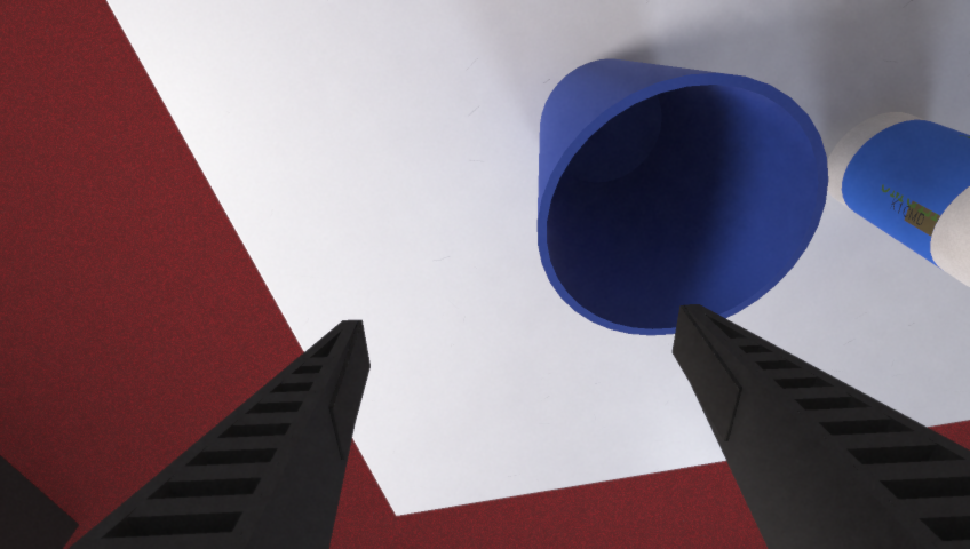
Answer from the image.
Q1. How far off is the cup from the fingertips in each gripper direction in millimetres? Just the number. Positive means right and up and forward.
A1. [80, 0, 111]

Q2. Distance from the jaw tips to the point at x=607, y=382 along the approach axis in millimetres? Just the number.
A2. 161

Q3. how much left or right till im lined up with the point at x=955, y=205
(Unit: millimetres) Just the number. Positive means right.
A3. 176

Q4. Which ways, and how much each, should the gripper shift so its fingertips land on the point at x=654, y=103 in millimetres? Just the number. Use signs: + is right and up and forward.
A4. [77, 34, 144]

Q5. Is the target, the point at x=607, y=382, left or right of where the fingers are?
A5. right

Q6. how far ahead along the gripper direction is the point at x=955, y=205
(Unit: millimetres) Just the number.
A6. 73

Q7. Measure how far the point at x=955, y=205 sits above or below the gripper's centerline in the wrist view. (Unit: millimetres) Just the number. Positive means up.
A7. 7

